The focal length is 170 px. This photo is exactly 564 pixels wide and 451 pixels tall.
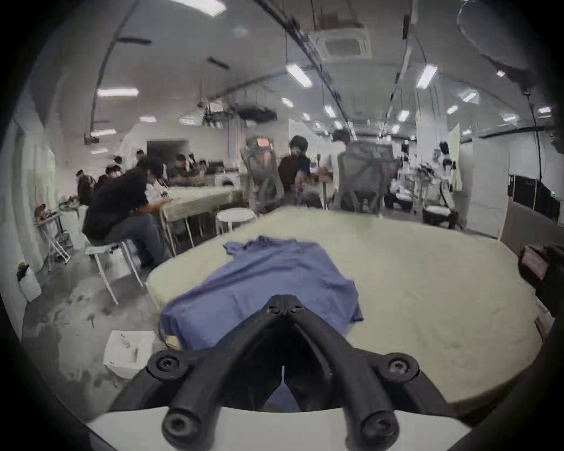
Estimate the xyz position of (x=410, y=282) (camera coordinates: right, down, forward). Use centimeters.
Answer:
(41.8, 18.2, 42.2)

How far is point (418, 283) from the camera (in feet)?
1.34

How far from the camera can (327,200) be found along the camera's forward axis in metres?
1.56

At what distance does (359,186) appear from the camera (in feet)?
3.87

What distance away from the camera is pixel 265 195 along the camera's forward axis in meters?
1.61

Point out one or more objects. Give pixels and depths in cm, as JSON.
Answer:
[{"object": "shirt", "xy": [268, 274], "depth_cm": 52.3}]

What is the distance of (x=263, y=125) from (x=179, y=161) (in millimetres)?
4855

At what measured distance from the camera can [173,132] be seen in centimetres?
463.6

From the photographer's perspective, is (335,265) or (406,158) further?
(406,158)

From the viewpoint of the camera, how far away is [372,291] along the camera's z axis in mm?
415

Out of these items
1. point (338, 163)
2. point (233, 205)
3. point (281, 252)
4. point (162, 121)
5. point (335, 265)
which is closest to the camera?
point (335, 265)

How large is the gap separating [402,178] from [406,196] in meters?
0.42

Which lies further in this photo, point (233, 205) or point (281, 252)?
point (233, 205)

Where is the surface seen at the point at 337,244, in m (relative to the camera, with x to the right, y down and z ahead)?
(0.245, 0.081, 0.714)

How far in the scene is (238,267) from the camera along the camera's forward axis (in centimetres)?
55.4

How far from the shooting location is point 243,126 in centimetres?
644.3

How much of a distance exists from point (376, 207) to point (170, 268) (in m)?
1.44

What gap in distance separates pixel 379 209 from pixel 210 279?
1364mm
